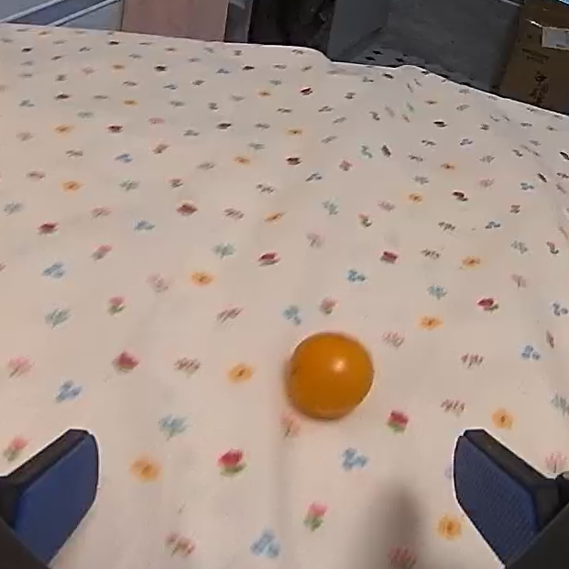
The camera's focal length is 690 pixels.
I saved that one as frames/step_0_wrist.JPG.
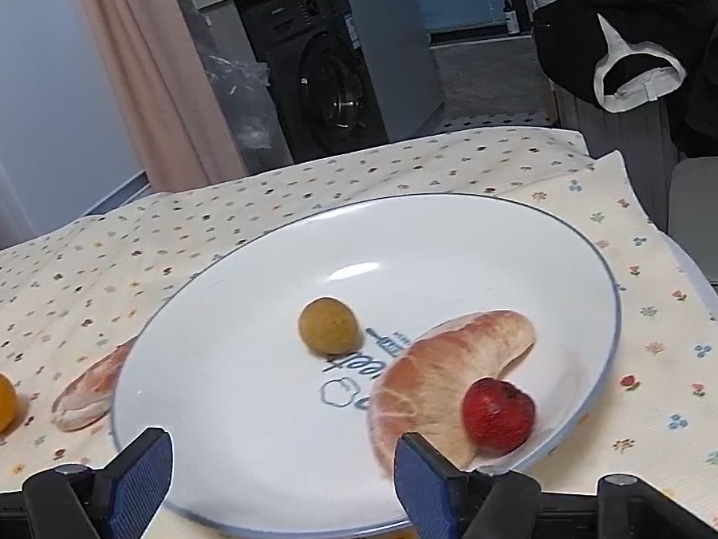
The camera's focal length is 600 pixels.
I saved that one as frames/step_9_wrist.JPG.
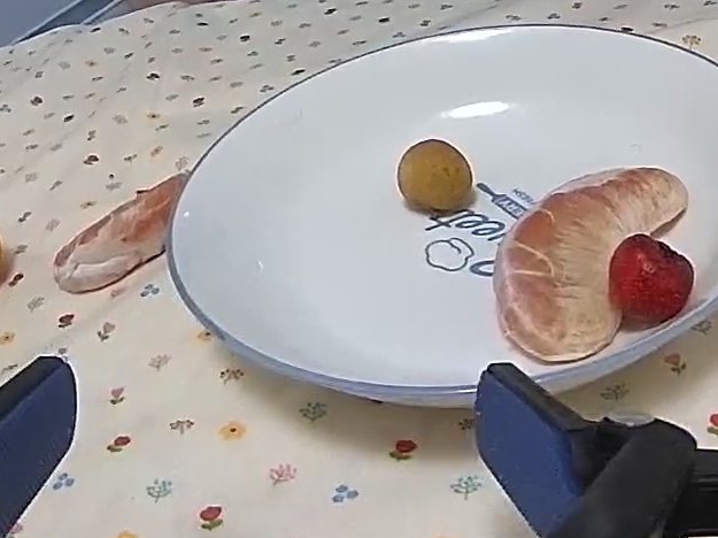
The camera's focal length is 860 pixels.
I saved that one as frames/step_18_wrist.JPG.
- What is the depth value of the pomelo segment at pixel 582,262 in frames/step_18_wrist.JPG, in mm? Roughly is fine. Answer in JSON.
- {"answer_mm": 244}
